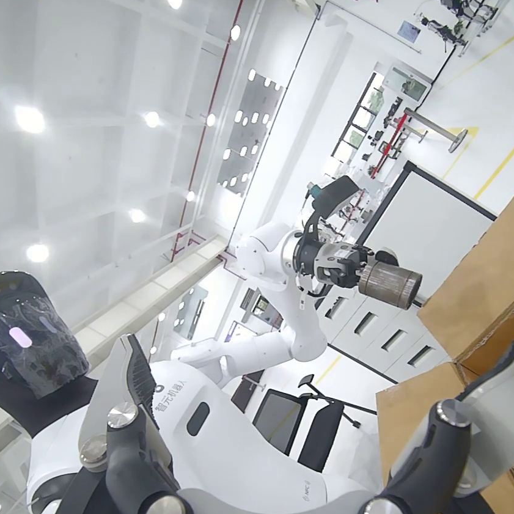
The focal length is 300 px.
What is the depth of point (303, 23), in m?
4.522
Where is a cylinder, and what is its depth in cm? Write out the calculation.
Position in the image: (393, 285)
Opposite edges: (361, 274), (416, 293)
Span in the image = sqrt((416 - 361)**2 + (293 - 274)**2) = 58 px
True span ~ 7.5 cm
Distance = focal length * true span / span in the image = 300 * 7.5 / 58 = 38.8 cm
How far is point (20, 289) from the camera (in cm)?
45.1
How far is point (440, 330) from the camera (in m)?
0.453
